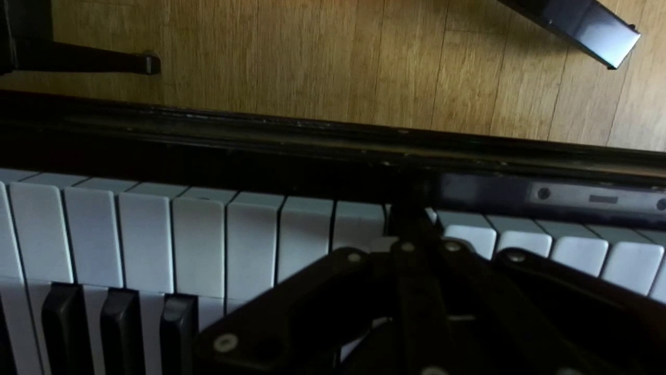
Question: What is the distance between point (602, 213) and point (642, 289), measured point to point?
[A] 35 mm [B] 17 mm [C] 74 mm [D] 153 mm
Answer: A

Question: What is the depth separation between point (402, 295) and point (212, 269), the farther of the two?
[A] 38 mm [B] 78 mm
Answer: B

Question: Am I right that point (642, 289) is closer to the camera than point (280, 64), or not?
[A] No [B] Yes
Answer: B

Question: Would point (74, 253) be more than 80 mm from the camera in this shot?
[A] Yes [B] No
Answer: A

